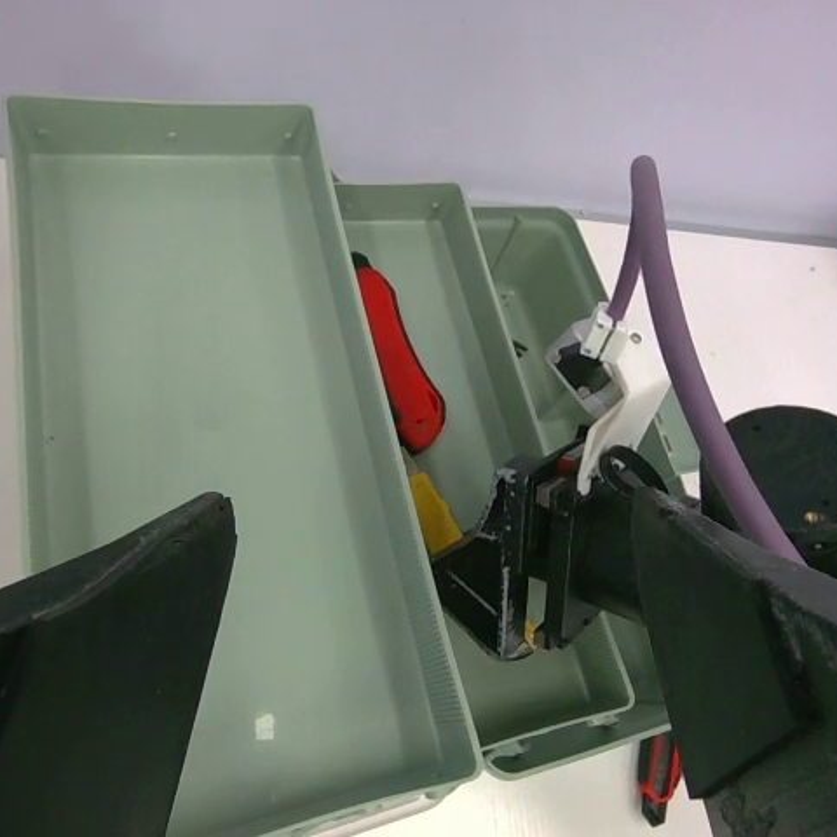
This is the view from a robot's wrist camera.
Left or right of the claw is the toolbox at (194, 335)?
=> Left.
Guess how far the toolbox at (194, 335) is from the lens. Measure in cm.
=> 36.8 cm.
